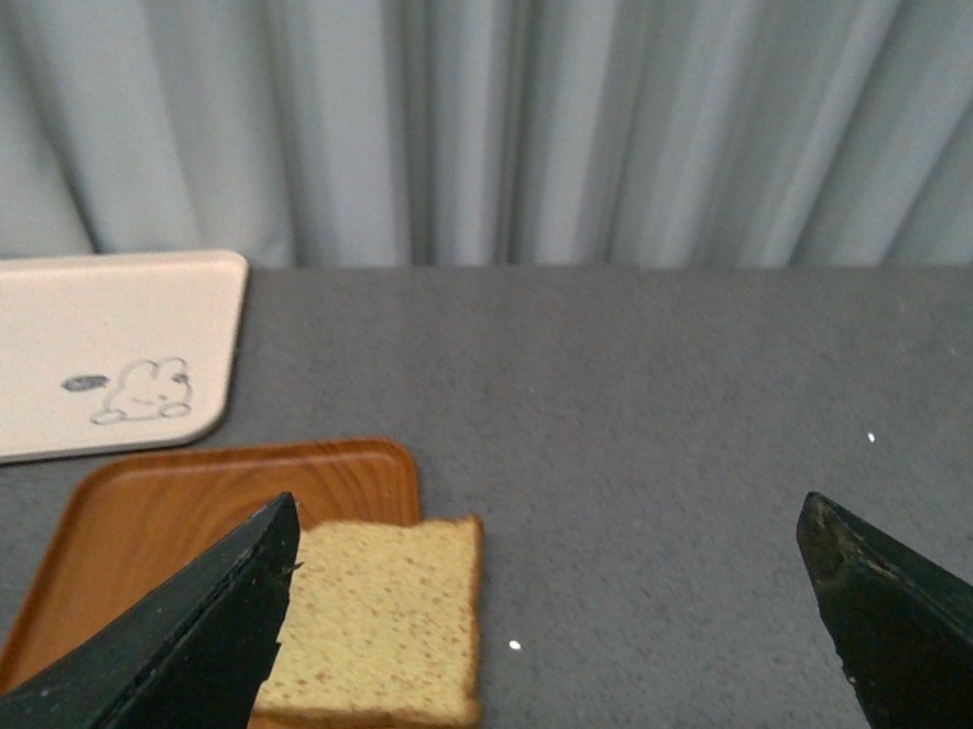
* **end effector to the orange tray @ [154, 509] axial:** 21.6 cm
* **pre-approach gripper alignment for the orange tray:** 22.5 cm to the left and 20.3 cm down
